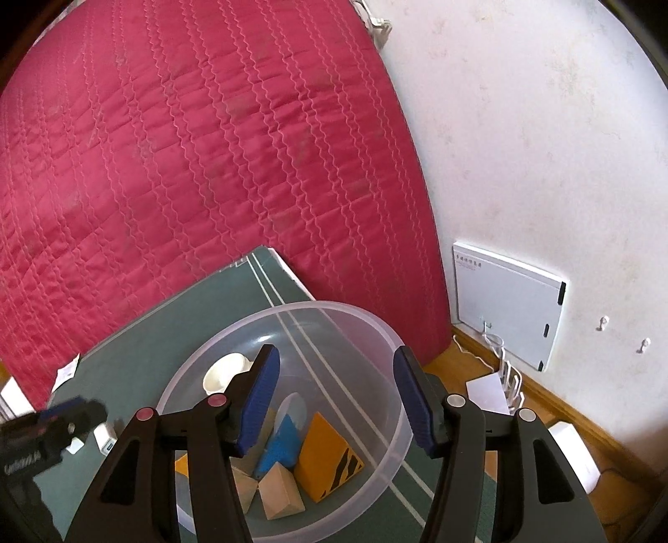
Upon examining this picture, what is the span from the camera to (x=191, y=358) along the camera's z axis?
0.756 feet

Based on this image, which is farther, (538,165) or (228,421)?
(538,165)

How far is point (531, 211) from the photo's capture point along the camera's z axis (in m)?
0.45

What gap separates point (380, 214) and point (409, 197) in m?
0.12

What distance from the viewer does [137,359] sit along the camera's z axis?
33.2 cm

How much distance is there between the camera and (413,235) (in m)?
0.75

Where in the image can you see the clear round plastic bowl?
(388, 347)

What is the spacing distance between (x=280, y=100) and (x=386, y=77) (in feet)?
1.07

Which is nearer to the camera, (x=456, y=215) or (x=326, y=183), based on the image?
(x=326, y=183)

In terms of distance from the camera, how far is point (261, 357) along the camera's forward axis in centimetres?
10.6

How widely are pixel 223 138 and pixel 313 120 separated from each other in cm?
22.0

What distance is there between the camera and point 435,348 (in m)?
0.96

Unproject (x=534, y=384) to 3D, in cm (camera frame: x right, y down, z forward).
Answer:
(65.8, 33.5, 60.6)

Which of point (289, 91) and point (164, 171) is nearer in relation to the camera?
point (164, 171)

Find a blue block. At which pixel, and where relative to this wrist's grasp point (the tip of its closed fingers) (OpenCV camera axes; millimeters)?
(281,447), offset (-34, 65, 4)

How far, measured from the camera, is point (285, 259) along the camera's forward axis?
61.7 centimetres

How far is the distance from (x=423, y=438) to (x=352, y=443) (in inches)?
4.07

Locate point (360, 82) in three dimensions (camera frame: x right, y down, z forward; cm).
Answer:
(6.9, -53.5, 53.7)

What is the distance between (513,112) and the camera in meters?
0.35
